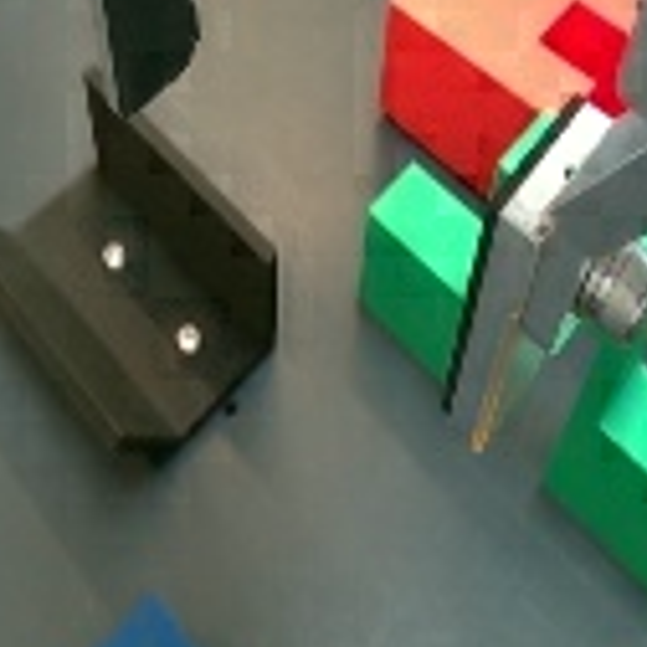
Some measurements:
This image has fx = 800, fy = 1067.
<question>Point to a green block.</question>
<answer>(x=439, y=264)</answer>
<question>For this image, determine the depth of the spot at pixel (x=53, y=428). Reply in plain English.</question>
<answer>Looks like 331 mm.</answer>
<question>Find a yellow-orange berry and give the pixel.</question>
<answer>This image doesn't seem to have a yellow-orange berry in it.</answer>
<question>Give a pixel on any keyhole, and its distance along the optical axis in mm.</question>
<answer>I can't find the keyhole in this picture.</answer>
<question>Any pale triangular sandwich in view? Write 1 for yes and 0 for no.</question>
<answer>0</answer>
